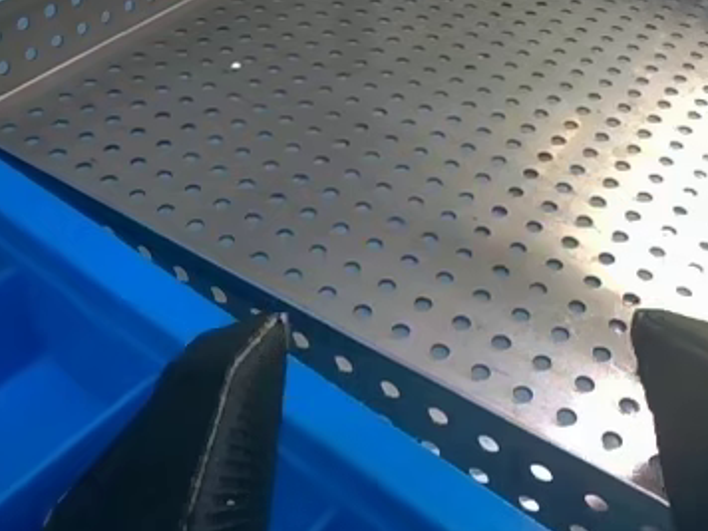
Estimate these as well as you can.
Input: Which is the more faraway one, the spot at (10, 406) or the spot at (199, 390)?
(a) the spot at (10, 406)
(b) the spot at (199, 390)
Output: a
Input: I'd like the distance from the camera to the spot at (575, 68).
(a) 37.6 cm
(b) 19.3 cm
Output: a
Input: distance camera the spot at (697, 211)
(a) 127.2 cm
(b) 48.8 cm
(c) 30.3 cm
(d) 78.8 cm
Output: c
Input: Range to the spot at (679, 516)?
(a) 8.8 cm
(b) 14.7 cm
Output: a
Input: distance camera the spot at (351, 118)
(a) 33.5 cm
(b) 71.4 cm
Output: a
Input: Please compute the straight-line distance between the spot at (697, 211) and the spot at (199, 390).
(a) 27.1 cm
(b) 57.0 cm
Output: a
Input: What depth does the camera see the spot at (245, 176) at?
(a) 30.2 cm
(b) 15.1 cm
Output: a
